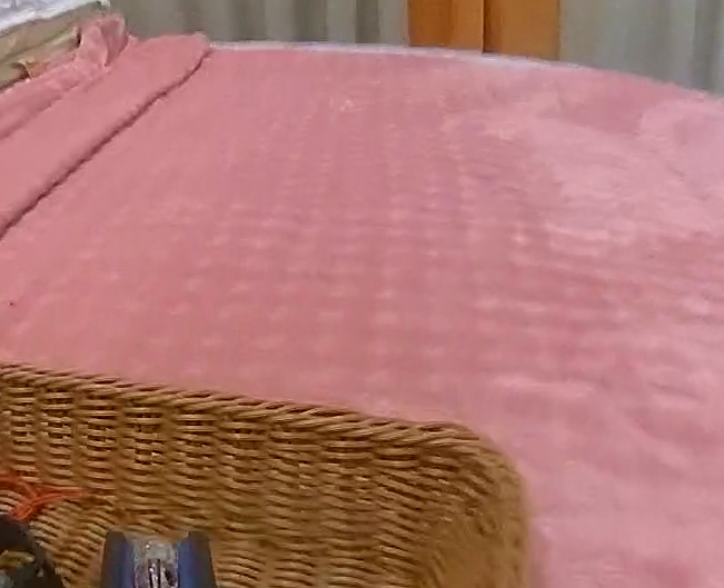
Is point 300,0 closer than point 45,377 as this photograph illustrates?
No

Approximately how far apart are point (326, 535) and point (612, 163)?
63.2 centimetres

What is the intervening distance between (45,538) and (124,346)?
0.540 feet

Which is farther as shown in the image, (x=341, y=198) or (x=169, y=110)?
(x=169, y=110)

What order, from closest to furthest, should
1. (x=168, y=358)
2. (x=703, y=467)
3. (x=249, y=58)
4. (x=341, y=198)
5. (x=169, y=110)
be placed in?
(x=703, y=467)
(x=168, y=358)
(x=341, y=198)
(x=169, y=110)
(x=249, y=58)

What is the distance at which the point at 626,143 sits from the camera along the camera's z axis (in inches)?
33.12

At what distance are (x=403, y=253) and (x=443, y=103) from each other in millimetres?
460

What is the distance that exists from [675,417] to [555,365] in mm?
84

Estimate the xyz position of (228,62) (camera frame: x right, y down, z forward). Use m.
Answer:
(-0.207, -0.399, 1.119)

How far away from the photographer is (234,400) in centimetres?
28.5

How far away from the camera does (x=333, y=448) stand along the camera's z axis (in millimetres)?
278

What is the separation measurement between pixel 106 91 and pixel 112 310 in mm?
600

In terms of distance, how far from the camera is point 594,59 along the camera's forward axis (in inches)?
70.29

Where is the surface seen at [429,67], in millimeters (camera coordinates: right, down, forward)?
(132, -383, 1131)

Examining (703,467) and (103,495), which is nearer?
(103,495)

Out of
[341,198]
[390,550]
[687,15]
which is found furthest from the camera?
[687,15]

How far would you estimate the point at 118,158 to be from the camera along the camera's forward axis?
712 millimetres

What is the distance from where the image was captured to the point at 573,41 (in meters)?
1.772

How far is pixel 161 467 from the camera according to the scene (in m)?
0.286

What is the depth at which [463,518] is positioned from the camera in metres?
0.261

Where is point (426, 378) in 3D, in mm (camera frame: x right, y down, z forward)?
(38, 47, 397)

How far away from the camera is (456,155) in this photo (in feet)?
2.431

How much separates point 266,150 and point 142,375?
1.314ft
